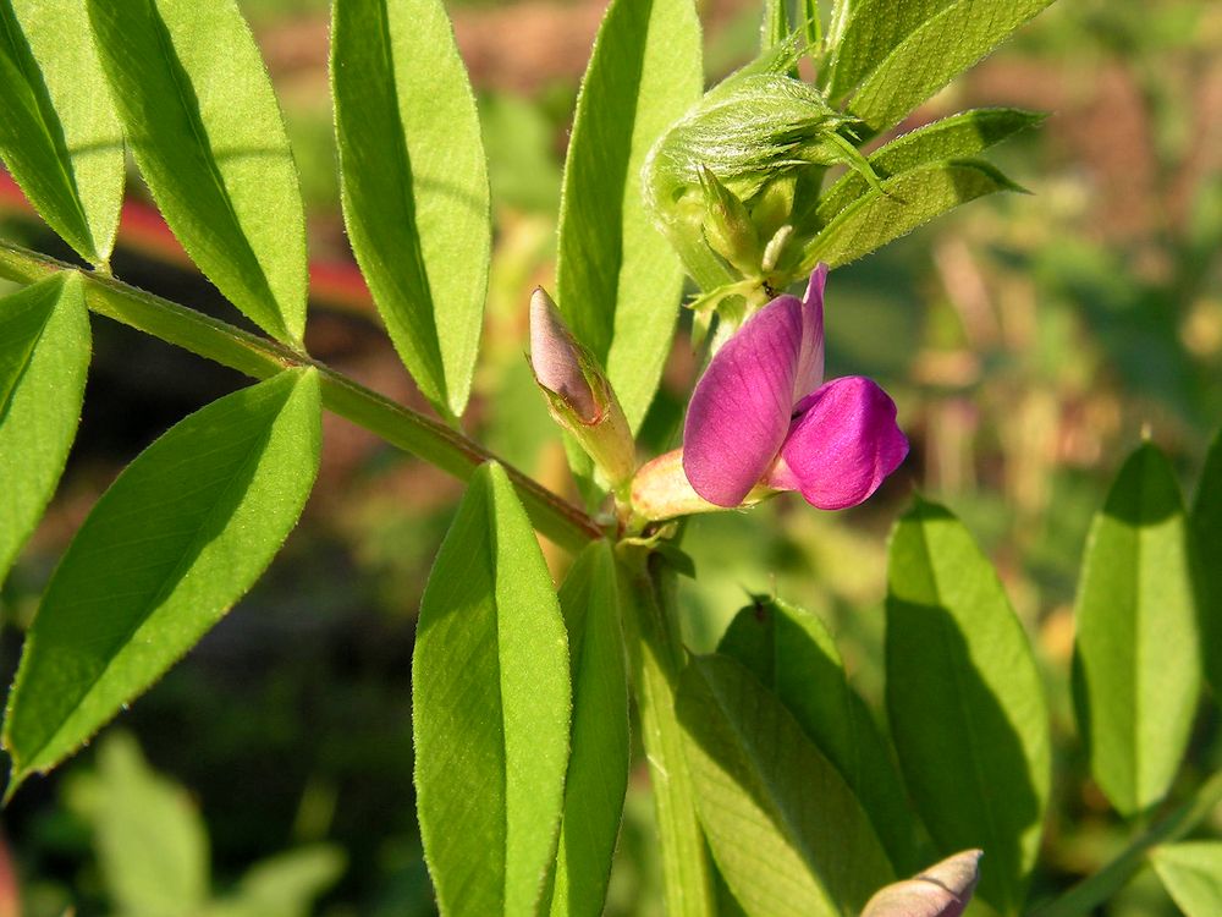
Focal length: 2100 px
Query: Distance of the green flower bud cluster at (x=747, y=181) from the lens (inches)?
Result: 4.8 inches
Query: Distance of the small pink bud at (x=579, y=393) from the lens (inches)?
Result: 4.9 inches
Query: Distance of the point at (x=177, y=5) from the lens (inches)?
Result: 5.2 inches
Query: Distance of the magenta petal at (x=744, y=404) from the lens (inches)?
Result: 4.5 inches
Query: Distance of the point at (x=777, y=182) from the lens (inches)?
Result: 4.8 inches
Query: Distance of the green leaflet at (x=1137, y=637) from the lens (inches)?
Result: 6.1 inches
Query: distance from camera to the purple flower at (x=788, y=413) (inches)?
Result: 4.6 inches
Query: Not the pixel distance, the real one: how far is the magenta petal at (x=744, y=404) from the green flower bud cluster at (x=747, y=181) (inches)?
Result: 0.6 inches
